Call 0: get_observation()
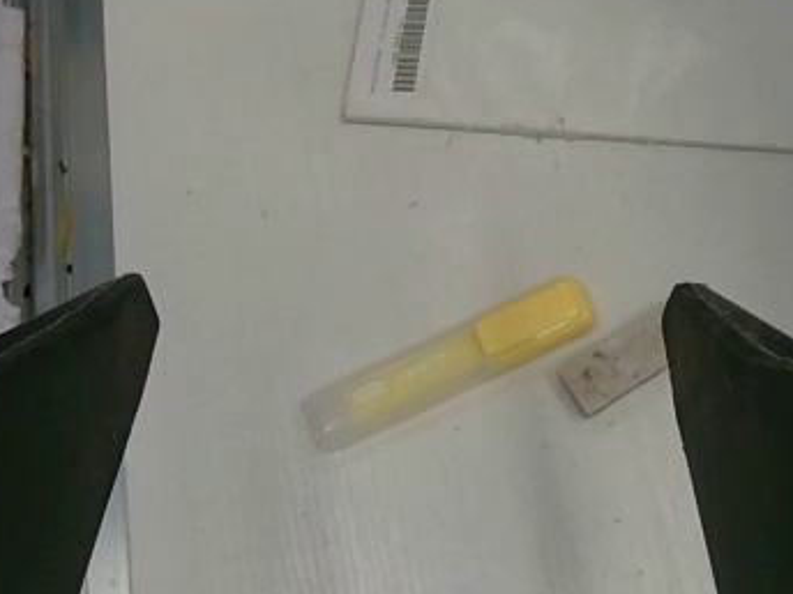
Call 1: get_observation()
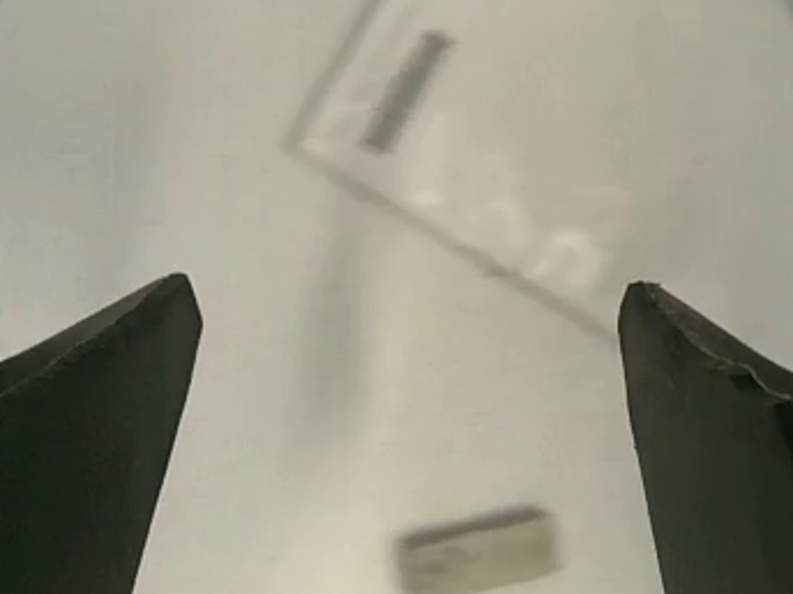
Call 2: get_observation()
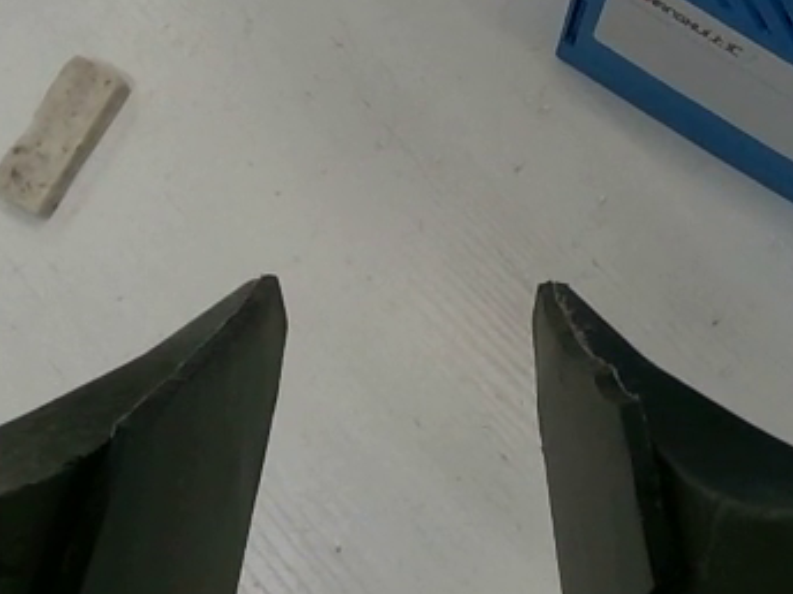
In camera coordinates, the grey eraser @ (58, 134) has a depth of 300 millimetres.
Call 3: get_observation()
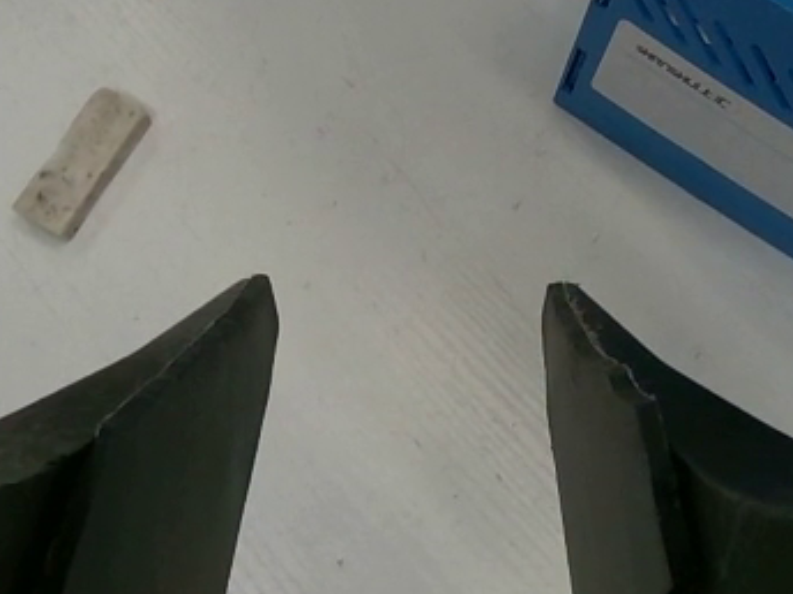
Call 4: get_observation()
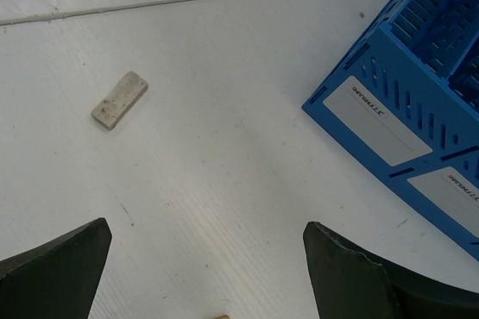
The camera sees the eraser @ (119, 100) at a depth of 294 millimetres.
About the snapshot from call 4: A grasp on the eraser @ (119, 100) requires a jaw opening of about 22 millimetres.
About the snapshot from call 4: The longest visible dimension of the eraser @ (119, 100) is 56 millimetres.
